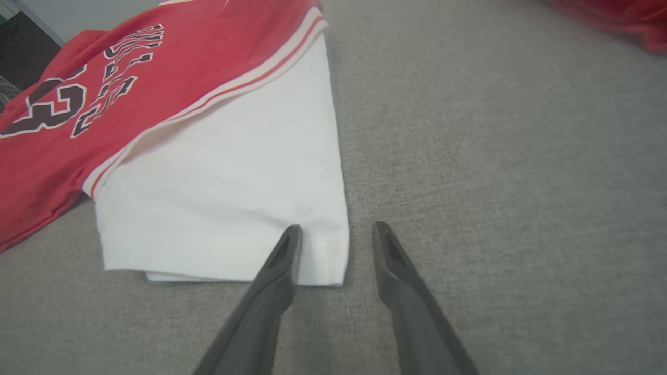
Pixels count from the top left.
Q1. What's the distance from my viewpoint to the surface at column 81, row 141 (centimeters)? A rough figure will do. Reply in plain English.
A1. The camera is separated from the surface at column 81, row 141 by 16 centimeters.

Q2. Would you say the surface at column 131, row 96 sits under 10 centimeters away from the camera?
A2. Nope.

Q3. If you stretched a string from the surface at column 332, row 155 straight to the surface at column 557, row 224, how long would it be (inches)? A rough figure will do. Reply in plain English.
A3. As the crow flies, the surface at column 332, row 155 to the surface at column 557, row 224 is 3 inches.

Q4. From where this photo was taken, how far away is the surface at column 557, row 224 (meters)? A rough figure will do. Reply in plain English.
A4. The surface at column 557, row 224 has a depth from the camera of 0.08 meters.

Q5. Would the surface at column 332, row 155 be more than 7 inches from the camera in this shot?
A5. Nope.

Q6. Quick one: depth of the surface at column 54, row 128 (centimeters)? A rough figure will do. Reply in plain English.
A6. The estimated depth of the surface at column 54, row 128 from the camera is 19 centimeters.

